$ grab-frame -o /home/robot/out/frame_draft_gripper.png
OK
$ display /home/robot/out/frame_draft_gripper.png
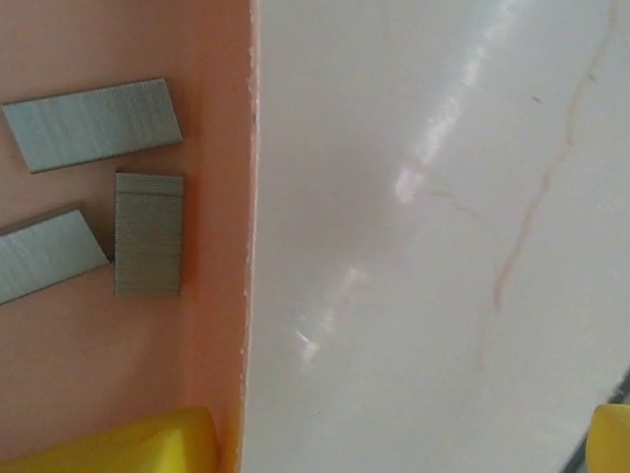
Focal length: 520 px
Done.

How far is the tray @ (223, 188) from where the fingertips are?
It's 6 centimeters.
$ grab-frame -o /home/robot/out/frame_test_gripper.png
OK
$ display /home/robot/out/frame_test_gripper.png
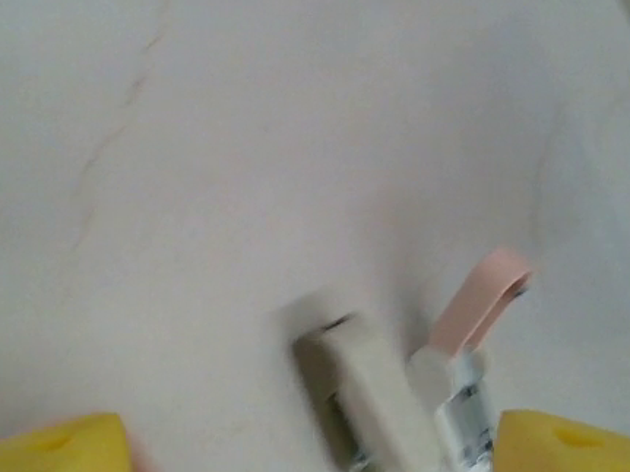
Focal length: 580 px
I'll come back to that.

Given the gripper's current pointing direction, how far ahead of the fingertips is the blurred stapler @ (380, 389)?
10 centimeters ahead.
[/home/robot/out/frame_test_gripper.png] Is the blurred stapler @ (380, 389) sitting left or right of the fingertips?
The answer is right.
